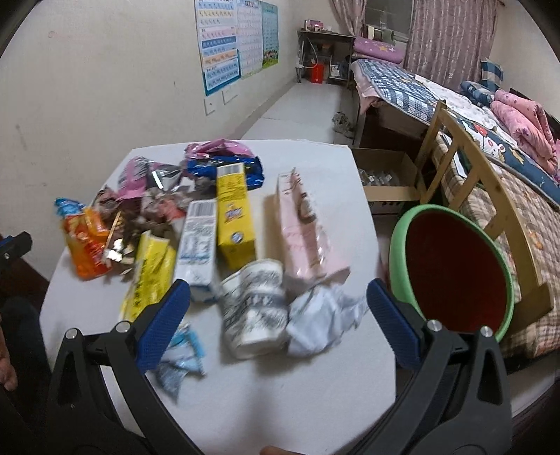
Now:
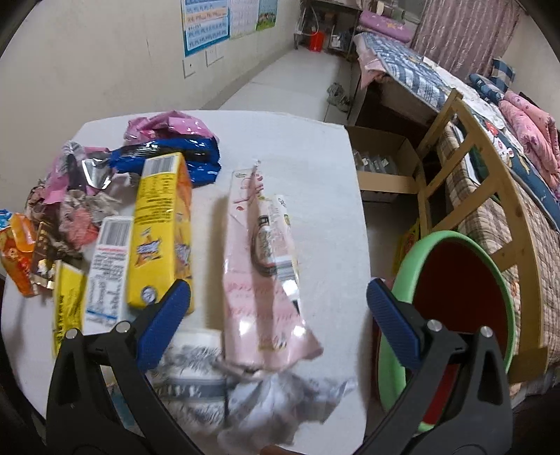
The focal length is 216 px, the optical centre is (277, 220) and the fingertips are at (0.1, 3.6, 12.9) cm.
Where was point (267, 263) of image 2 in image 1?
[309, 215]
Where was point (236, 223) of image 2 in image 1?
[285, 201]
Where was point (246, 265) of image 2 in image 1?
[296, 221]
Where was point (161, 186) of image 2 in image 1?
[236, 180]
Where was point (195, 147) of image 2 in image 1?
[245, 163]
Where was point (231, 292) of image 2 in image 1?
[288, 237]
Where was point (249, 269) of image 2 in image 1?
[297, 223]
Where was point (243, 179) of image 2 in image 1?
[286, 178]
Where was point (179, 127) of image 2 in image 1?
[233, 148]
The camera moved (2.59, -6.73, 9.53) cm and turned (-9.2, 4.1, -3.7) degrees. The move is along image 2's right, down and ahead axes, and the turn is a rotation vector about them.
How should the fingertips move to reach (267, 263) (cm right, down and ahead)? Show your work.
Match in image 1: (309, 215)
Lens distortion: small
With the camera's turn undone = (309, 215) rotated by (9.2, -4.1, 3.7) degrees = (295, 182)
Disparity in y = 182 - 263 = -81 px
Pixels from centre = 182 - 220 = -38 px
Depth = (focal length × move down - pixels from centre × move ahead) / disparity = (216 × (-6.73) - (-38) × 9.53) / (-81) = (-1453.68 - (-362.14)) / (-81) = -1091.54 / (-81) = 13.5 cm
Right of the camera = (x - centre x) × depth / focal length = (267 - 277) × 13.5 / 216 = -0.6 cm
Down from the camera = (y - centre y) × depth / focal length = (263 - 220) × 13.5 / 216 = 2.7 cm
From the fingertips = (right, down, depth) - fingertips = (-0.6, 2.7, 13.5) - (0.1, 3.6, 12.9) = (-0.7, -0.9, 0.6) cm
Would closing now pinch that exact spot? maybe
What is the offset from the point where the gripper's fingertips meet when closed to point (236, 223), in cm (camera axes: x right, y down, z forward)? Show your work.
Match in image 1: (285, 201)
Lens distortion: small
With the camera's turn undone = (285, 201) rotated by (9.2, -4.1, 3.7) degrees = (272, 165)
Disparity in y = 165 - 223 = -58 px
Pixels from centre = 165 - 220 = -55 px
Depth = (focal length × move down - pixels from centre × move ahead) / disparity = (216 × (-6.73) - (-55) × 9.53) / (-58) = (-1453.68 - (-524.15)) / (-58) = -929.53 / (-58) = 16.0 cm
Right of the camera = (x - centre x) × depth / focal length = (236 - 277) × 16.0 / 216 = -3.0 cm
Down from the camera = (y - centre y) × depth / focal length = (223 - 220) × 16.0 / 216 = 0.2 cm
From the fingertips = (right, down, depth) - fingertips = (-3.0, 0.2, 16.0) - (0.1, 3.6, 12.9) = (-3.1, -3.4, 3.1) cm
Would closing now pinch that exact spot? no
